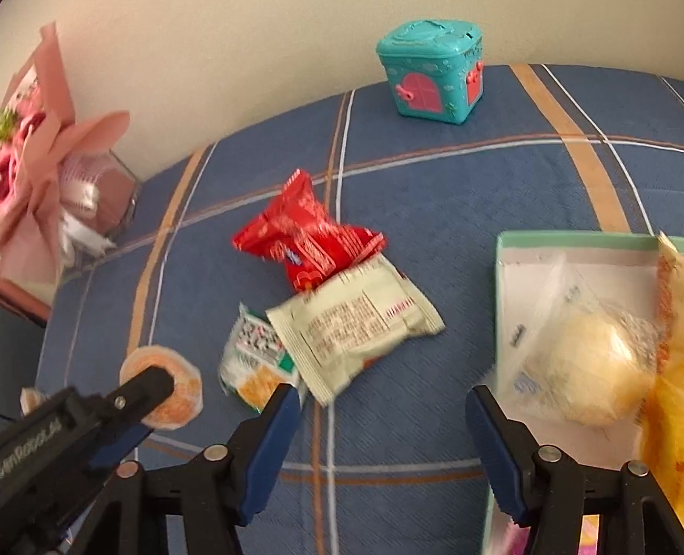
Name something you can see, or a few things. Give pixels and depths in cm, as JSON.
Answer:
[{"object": "box", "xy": [573, 248], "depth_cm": 15.4}]

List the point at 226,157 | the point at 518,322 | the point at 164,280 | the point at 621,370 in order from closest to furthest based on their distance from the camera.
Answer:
1. the point at 621,370
2. the point at 518,322
3. the point at 164,280
4. the point at 226,157

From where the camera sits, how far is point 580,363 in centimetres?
10.4

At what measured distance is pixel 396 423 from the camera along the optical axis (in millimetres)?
167

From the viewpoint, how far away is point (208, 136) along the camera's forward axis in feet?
1.424

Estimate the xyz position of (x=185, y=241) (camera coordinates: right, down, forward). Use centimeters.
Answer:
(-16.9, -4.0, 31.8)

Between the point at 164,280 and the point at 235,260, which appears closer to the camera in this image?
the point at 235,260

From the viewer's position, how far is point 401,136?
0.892ft

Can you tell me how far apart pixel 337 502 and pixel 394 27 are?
459 mm

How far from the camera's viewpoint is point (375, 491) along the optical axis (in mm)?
152

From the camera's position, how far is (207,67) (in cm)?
34.4

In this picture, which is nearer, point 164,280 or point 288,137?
point 164,280

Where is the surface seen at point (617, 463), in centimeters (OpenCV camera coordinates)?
(14.5, 9.8, 10.3)

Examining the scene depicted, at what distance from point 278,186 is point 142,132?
0.328 m

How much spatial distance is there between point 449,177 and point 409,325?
0.412 ft

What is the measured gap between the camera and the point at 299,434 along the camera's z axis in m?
0.184

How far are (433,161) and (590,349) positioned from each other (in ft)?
0.619

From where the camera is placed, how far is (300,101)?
0.392 meters
